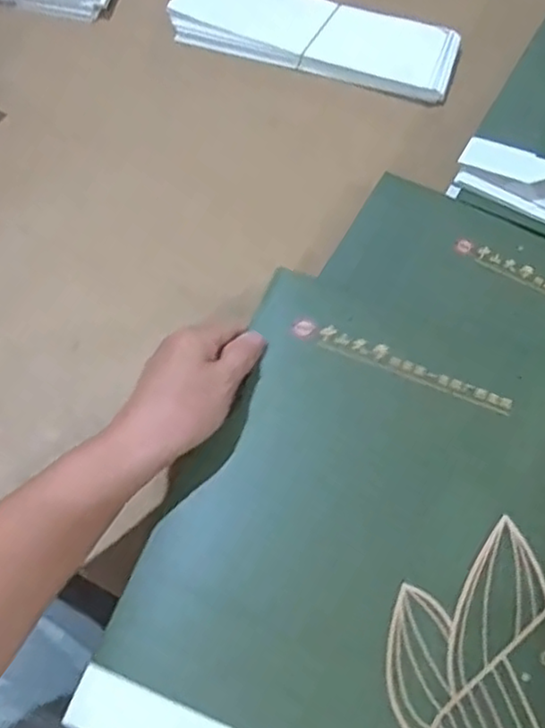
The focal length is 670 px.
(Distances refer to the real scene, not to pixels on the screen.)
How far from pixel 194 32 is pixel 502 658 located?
64.3 cm

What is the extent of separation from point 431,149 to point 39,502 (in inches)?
20.19

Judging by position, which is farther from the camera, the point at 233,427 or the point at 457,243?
the point at 457,243

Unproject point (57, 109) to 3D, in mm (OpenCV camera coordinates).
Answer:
(-217, -257, 678)

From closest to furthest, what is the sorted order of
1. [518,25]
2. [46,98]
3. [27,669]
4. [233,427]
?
[233,427]
[27,669]
[46,98]
[518,25]

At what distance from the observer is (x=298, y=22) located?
27.34 inches

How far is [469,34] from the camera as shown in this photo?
2.428 feet

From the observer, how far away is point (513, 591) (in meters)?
0.402

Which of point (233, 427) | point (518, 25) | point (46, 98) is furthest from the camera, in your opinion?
point (518, 25)

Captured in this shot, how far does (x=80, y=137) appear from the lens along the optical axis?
687mm

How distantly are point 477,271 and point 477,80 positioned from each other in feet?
0.902

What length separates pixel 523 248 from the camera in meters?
0.571

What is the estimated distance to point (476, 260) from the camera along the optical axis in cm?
56.6

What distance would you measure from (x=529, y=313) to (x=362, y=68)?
32.6cm

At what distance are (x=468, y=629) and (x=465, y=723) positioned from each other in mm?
50

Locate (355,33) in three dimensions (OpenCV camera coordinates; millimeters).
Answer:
(87, -345, 694)

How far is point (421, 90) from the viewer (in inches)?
26.21

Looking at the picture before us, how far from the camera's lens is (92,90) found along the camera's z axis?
69.9cm

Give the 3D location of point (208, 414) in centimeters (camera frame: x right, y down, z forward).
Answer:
(-3.9, 3.1, 41.2)

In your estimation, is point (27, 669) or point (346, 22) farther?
point (346, 22)

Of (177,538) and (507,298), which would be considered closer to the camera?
(177,538)

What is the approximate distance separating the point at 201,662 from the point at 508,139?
494 millimetres

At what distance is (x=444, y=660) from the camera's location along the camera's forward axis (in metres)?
0.385
